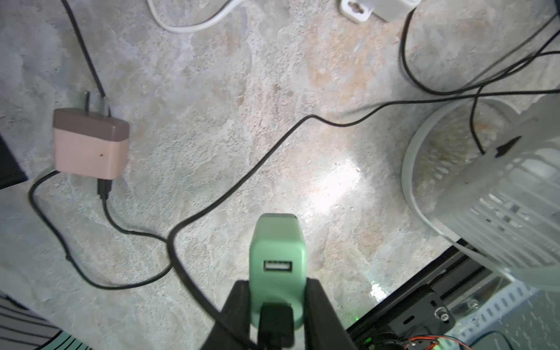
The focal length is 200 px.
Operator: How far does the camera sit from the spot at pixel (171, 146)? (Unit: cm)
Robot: Somewhere near 17.9 cm.
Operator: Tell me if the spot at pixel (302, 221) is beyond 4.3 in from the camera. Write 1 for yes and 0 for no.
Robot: 1
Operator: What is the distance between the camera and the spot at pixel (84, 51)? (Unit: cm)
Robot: 15.4 cm, roughly.
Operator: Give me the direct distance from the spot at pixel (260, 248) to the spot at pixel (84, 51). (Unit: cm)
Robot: That's roughly 20.4 cm.
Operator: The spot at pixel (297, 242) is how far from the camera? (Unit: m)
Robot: Close to 0.075 m.
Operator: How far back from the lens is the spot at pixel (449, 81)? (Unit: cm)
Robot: 18.6 cm.
